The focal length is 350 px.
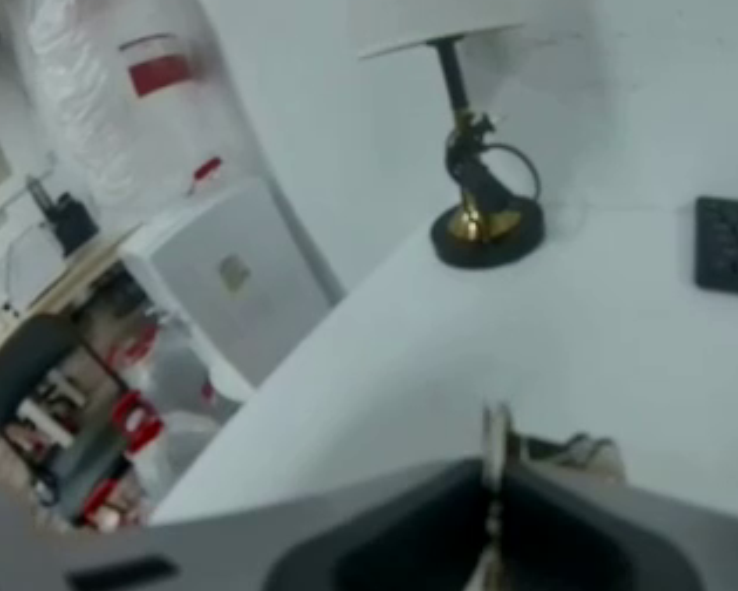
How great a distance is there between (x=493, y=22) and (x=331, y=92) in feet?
1.183

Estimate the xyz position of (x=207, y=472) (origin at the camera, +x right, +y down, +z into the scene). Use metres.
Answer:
(-0.140, 0.143, 0.284)

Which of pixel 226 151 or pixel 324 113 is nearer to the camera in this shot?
pixel 324 113

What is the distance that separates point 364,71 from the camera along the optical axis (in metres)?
0.448

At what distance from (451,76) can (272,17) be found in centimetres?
38.7

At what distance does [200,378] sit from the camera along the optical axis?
136.5cm

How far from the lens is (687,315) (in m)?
0.197

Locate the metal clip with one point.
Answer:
(488,437)

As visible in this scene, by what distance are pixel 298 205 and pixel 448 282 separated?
1.672 feet

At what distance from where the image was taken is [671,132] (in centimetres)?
24.1

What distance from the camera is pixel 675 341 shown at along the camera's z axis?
18.8 cm

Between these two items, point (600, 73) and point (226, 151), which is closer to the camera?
point (600, 73)

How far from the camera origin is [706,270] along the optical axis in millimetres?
198

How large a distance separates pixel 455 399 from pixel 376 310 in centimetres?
14.1

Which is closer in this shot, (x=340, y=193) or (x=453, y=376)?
(x=453, y=376)

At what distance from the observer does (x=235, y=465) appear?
27.9cm

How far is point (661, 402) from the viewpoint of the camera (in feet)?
0.545

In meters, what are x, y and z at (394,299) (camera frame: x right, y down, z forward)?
(0.026, 0.004, 0.362)
